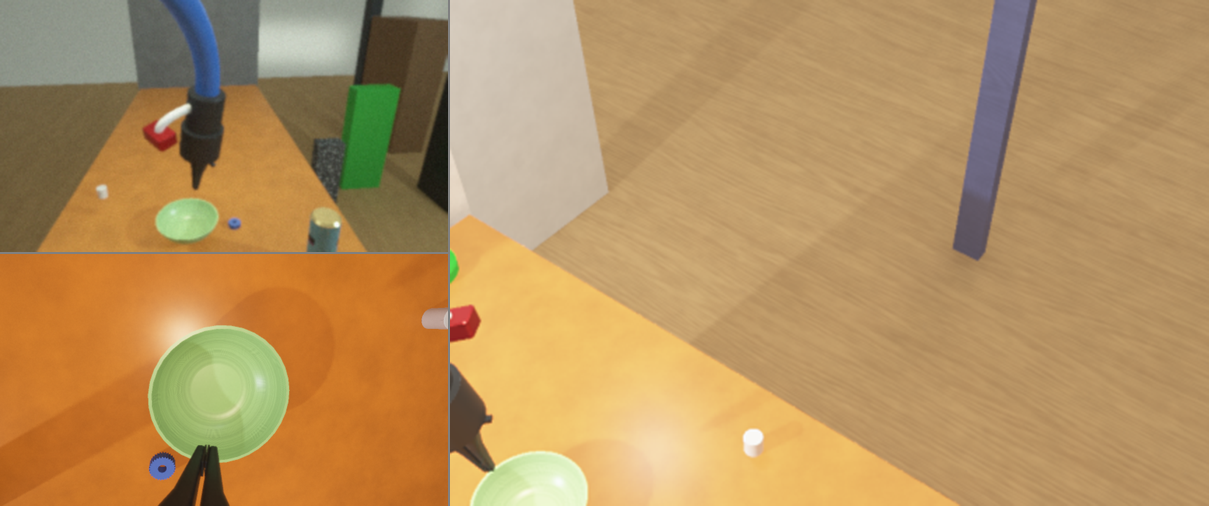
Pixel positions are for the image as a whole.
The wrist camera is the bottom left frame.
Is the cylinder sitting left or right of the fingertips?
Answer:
Right
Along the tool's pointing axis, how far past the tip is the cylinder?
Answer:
168 mm
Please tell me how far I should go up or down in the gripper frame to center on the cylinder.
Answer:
82 mm up
